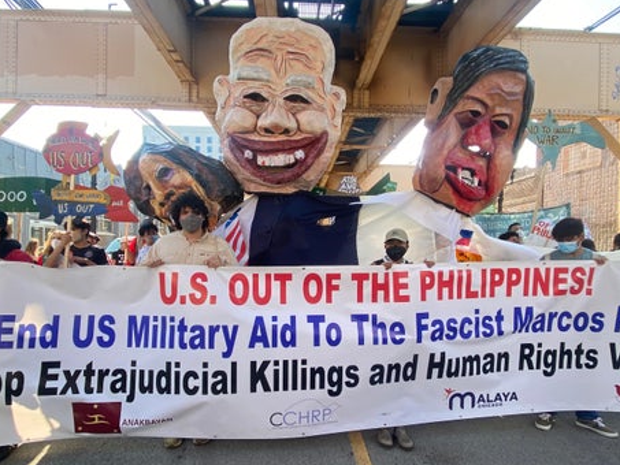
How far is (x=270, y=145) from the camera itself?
4778 millimetres

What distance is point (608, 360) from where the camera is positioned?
143 inches

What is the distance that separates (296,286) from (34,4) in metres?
16.9

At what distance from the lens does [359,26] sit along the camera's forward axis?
27.6ft

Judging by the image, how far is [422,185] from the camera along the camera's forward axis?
501 cm

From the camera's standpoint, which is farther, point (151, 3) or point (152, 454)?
point (151, 3)

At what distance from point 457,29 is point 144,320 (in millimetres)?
7565

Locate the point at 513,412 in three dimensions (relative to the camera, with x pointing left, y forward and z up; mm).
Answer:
(-1660, 3550, -1469)

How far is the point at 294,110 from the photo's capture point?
188 inches

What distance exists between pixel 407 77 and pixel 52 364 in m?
8.08

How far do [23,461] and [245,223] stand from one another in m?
2.83

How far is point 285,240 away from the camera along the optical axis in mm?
4611

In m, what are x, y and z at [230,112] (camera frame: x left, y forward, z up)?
(0.84, 4.86, 1.26)

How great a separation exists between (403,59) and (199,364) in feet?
25.4

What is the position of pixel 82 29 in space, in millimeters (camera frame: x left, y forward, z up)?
(4526, 9239, 4030)

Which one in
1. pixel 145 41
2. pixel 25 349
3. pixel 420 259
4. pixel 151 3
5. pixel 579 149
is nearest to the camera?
pixel 25 349

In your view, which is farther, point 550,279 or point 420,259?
point 420,259

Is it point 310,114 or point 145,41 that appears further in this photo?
point 145,41

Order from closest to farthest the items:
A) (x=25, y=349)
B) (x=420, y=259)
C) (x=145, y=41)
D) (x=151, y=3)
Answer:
(x=25, y=349), (x=420, y=259), (x=151, y=3), (x=145, y=41)

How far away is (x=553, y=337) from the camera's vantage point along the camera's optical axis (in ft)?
11.9

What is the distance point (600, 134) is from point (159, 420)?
10.1 meters

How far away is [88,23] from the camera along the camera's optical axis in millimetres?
9242

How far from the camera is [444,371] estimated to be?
351cm
